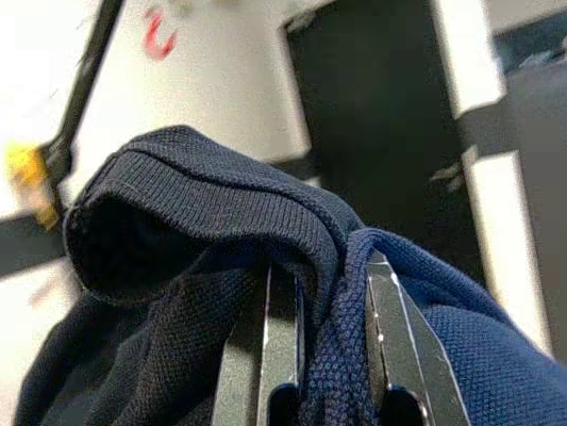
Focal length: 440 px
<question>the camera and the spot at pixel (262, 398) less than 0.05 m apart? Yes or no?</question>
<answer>no</answer>
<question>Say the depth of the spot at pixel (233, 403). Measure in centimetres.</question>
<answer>~6.8 cm</answer>
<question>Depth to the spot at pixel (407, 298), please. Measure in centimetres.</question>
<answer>~8.4 cm</answer>
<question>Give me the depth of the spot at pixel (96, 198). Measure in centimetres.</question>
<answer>~9.4 cm</answer>
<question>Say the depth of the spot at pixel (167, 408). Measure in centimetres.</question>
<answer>~8.7 cm</answer>
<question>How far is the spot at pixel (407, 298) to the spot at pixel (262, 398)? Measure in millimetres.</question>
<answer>~34 mm</answer>
